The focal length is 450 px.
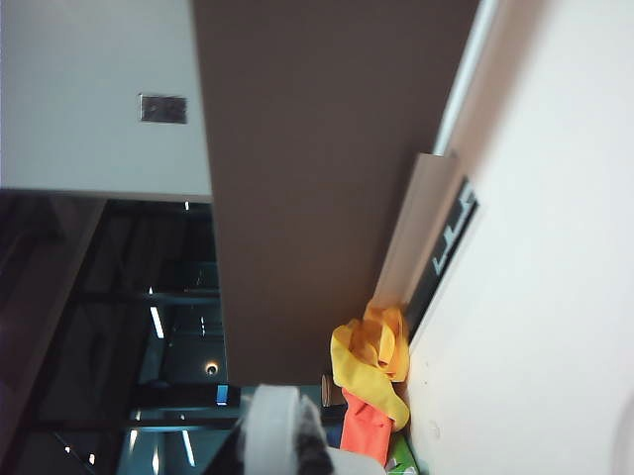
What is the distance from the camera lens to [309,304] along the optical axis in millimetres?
894

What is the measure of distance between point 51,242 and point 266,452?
4.260 m

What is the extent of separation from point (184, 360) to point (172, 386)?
0.902ft

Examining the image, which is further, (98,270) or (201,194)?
(98,270)

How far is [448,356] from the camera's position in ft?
2.065

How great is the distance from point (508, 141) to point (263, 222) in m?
0.388

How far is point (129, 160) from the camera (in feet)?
7.075

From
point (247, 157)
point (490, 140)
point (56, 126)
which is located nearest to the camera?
point (490, 140)

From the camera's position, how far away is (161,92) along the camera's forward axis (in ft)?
6.801

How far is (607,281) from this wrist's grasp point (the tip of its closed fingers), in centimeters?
33.4

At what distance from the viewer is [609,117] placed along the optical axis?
1.125ft

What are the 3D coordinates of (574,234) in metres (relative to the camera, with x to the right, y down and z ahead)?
(0.212, -0.002, 0.382)

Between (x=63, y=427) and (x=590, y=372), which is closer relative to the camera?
(x=590, y=372)

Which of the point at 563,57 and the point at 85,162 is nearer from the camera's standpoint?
the point at 563,57

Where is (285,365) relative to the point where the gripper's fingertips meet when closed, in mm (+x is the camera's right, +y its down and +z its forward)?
(-78, 268, 966)

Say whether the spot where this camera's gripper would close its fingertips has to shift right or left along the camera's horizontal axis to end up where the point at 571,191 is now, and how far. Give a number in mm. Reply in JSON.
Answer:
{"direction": "right", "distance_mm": 221}

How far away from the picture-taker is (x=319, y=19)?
505 millimetres

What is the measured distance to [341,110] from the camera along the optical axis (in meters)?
0.591

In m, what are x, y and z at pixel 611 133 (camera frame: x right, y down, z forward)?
(0.218, -0.078, 0.342)

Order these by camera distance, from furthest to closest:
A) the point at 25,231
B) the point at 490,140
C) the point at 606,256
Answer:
the point at 25,231
the point at 490,140
the point at 606,256

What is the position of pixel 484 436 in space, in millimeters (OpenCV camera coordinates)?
(188, 233, 524)

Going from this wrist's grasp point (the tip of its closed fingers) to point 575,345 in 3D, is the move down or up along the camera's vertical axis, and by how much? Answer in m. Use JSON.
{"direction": "down", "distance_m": 0.055}

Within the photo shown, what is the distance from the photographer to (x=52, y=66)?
203.5cm

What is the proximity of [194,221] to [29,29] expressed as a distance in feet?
9.684

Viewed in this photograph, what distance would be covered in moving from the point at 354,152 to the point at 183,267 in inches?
177.75

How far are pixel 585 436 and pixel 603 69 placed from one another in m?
0.290

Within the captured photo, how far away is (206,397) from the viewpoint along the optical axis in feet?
14.993
